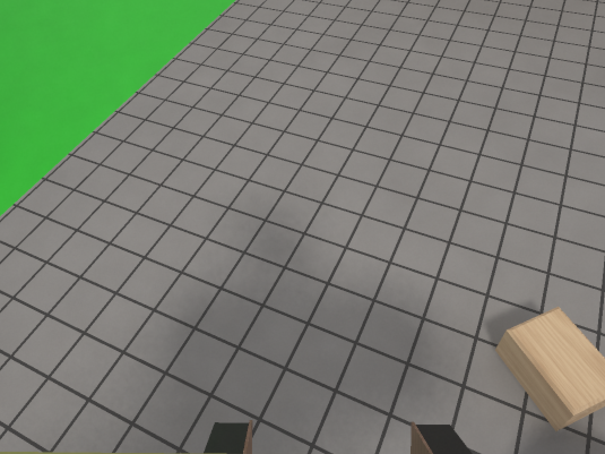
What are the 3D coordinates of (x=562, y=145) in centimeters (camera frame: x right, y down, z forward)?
(17.7, -5.5, 33.6)

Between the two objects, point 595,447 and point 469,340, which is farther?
point 469,340

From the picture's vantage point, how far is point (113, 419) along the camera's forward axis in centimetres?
23.4

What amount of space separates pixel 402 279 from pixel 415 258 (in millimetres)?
17

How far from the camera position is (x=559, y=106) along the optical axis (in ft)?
1.187

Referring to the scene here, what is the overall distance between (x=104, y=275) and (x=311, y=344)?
129 mm

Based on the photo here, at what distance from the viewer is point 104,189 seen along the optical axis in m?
0.331

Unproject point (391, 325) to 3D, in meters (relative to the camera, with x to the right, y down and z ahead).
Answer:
(0.046, 0.051, 0.258)

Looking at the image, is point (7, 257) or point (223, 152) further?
point (223, 152)

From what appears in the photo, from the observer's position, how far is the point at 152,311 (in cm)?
26.9

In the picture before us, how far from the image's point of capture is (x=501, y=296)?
0.872 ft

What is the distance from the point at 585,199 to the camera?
1.001ft

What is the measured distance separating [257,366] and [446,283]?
0.112 m

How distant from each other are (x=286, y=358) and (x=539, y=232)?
16.5 centimetres

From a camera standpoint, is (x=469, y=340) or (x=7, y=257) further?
(x=7, y=257)

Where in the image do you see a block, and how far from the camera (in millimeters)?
(560,368), 216 millimeters

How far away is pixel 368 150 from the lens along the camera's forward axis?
13.50 inches

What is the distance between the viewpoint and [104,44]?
6.116ft
